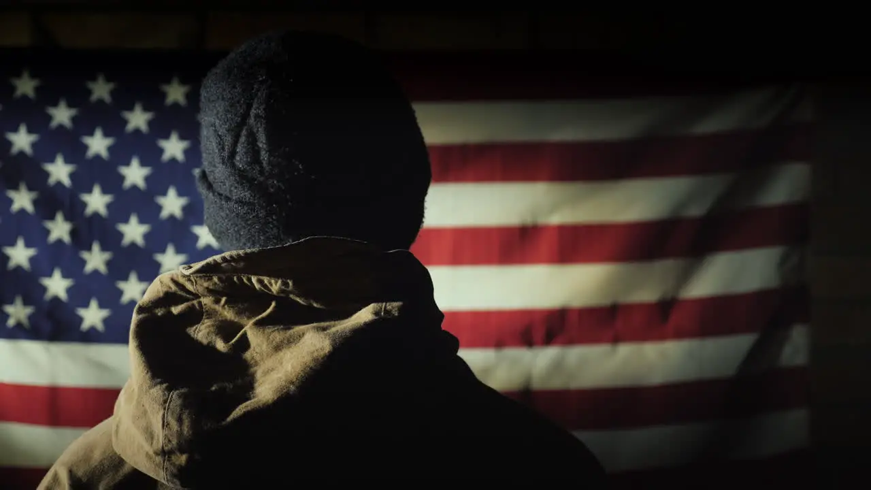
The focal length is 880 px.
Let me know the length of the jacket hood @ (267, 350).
30.7 cm
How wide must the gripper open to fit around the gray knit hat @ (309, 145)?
22.0 cm
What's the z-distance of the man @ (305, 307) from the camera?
81.1 cm
